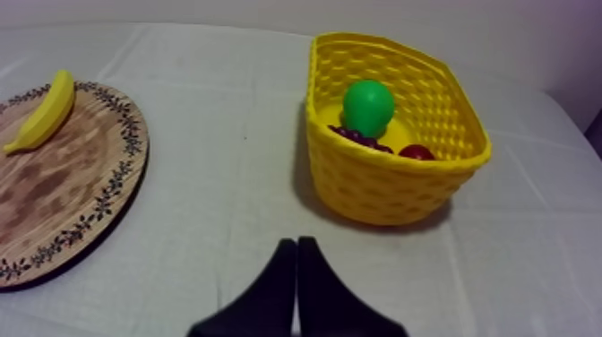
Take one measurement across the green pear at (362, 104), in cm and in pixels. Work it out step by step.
Actual size ≈ 6.1 cm
Edges: (344, 96), (392, 118)
Size in the image = √((392 - 344)² + (118 - 96)²) = 53 px
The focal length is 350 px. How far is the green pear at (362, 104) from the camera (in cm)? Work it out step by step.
Distance = focal length · actual size / size in the image = 350 · 6.1 / 53 = 40.3 cm
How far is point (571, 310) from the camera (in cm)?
29.4
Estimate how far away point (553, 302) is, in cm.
29.9
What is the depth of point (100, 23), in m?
0.54
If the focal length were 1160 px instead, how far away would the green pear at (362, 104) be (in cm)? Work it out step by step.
Distance = focal length · actual size / size in the image = 1160 · 6.1 / 53 = 133.5 cm
